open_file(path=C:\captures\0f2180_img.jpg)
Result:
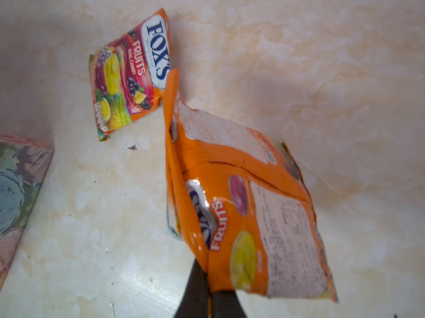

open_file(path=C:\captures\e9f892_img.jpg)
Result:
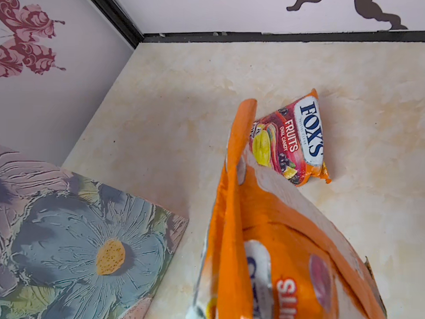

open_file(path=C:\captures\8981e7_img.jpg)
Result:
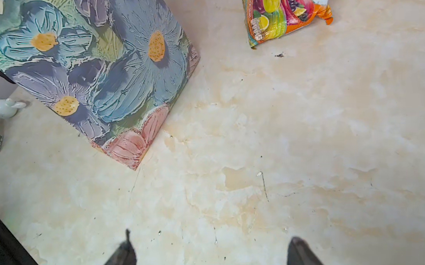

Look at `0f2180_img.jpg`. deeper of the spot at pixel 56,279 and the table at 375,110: the spot at pixel 56,279
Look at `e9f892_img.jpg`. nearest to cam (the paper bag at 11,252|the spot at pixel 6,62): the paper bag at 11,252
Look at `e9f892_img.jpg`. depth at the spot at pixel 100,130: 27.1 in
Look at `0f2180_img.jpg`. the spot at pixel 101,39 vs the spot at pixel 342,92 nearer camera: the spot at pixel 342,92
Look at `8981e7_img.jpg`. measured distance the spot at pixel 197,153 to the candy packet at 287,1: 10.3 in
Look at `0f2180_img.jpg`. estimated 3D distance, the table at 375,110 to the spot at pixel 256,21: 6.9 in
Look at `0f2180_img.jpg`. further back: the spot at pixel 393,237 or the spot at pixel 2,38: the spot at pixel 2,38
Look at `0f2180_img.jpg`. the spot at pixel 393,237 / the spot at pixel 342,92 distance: 5.7 in
